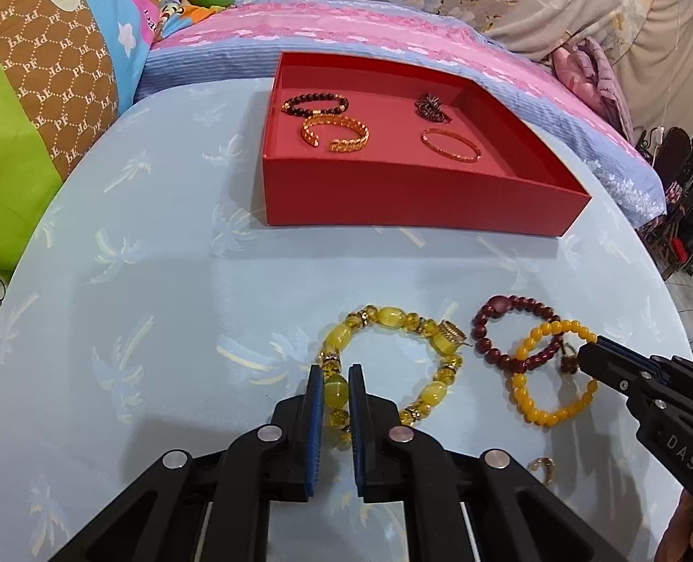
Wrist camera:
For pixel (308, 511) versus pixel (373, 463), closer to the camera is pixel (373, 463).
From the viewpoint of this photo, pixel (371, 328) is 15.5 centimetres away.
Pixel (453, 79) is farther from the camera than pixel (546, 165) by 8.9 centimetres.
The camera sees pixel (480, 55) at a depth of 57.9 centimetres.
